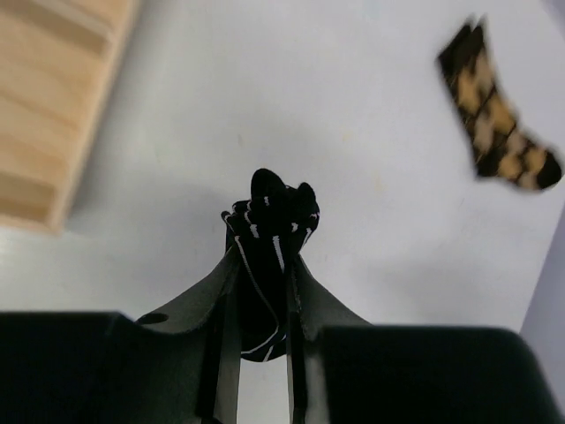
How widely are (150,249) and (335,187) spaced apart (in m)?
0.173

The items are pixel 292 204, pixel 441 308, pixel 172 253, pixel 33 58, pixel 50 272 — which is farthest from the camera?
pixel 441 308

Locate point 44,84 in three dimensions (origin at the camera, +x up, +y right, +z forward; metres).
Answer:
(0.076, -0.139, 0.201)

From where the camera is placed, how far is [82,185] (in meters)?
0.225

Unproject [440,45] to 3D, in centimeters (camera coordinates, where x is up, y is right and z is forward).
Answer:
(17.7, 16.7, 35.8)

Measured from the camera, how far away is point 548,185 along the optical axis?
0.492 meters

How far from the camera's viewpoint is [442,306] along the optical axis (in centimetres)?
45.3

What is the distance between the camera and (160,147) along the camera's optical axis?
0.244 meters

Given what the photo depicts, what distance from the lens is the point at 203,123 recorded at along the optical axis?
256mm

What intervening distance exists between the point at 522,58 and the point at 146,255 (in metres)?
0.495

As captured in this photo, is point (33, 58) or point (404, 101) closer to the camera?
point (33, 58)

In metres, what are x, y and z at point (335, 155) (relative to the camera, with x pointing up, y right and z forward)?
(0.055, 0.050, 0.320)

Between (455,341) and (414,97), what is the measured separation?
0.367 m

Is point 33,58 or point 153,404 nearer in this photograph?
point 153,404

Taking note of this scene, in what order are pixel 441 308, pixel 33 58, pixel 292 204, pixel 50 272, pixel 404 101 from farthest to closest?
pixel 441 308 → pixel 404 101 → pixel 50 272 → pixel 33 58 → pixel 292 204

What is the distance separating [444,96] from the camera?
0.376 metres

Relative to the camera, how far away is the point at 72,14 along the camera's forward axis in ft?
0.653

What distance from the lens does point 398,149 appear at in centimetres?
35.8

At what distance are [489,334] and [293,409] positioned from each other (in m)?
0.021

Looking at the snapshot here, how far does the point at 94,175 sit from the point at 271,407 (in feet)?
0.703

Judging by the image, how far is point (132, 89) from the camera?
0.228 m

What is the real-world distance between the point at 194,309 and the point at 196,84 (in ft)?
0.678

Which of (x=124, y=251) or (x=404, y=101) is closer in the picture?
(x=124, y=251)

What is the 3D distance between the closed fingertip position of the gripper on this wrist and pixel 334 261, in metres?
0.206

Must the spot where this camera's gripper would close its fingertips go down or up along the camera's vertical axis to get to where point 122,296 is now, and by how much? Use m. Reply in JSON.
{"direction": "down", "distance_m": 0.042}

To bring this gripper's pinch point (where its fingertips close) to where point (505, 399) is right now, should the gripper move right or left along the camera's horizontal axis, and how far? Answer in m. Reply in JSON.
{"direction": "right", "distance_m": 0.026}

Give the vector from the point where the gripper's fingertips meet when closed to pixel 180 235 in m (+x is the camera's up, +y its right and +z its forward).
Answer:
(0.002, -0.071, 0.114)
